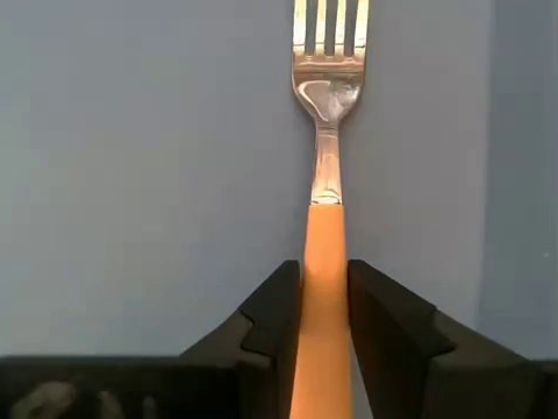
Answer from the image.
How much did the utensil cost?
I can't tell its price from the photo.
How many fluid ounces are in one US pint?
16 fluid ounces
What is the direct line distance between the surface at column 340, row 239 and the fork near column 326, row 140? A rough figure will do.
3cm.
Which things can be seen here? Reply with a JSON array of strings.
["fork with an orange handle", "dark gripper fingers", "grey-blue surface"]
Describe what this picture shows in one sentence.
A metal fork with an orange handle lies on a plain grey-blue surface, with the handle between the two dark fingers of a gripper.
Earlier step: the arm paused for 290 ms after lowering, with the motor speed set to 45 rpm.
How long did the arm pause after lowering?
290 ms
